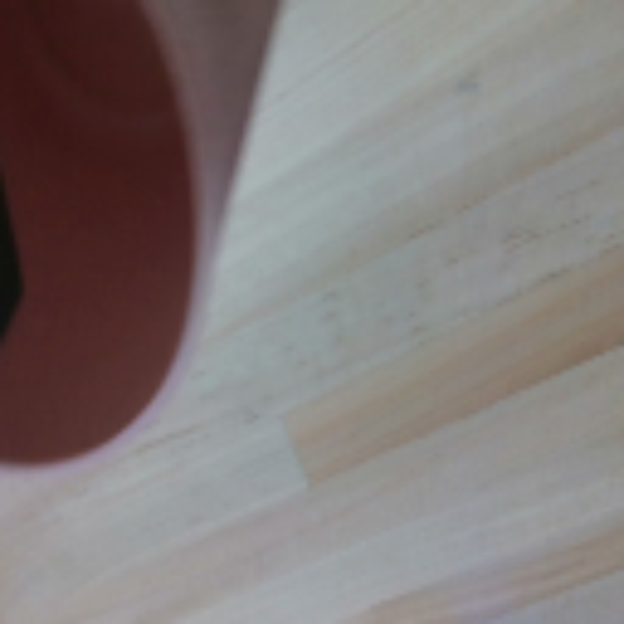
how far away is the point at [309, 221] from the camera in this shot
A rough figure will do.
22 cm
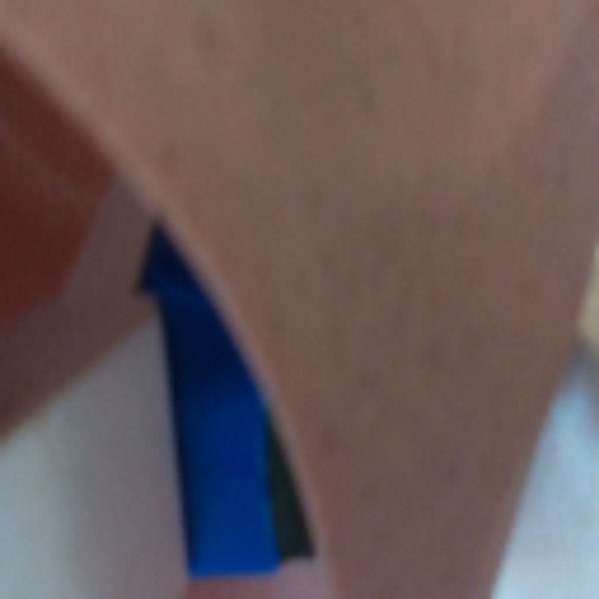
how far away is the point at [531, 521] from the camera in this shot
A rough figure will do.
23 cm
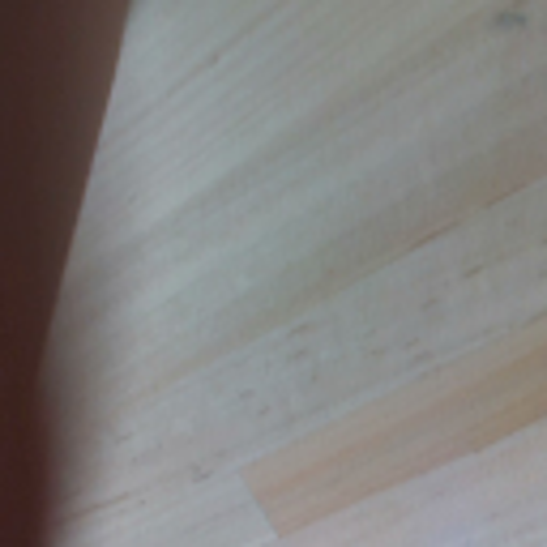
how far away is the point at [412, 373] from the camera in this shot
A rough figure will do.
16 cm
